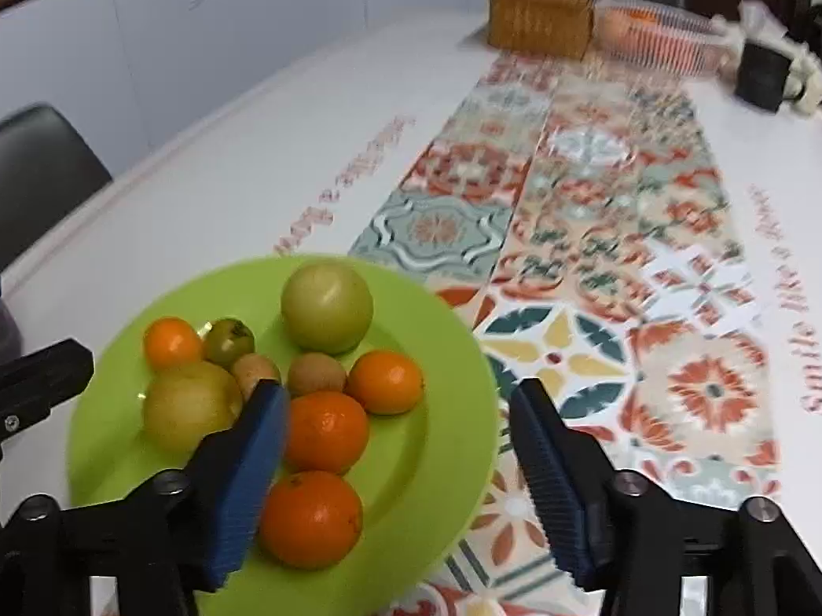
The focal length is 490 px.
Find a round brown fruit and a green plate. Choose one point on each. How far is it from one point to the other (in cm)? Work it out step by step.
Round brown fruit: at (314, 371), depth: about 22.2 cm
Green plate: at (423, 471), depth: about 19.7 cm
Difference across the image: about 6.4 cm
Depth difference = 22.2 - 19.7 = 2.5 cm
Straight-line distance = sqrt(difference across the image^2 + depth difference^2) = sqrt(6.4^2 + 2.5^2) = 6.9 cm
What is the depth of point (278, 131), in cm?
50.8
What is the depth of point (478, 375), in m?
0.227
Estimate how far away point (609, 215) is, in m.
0.359
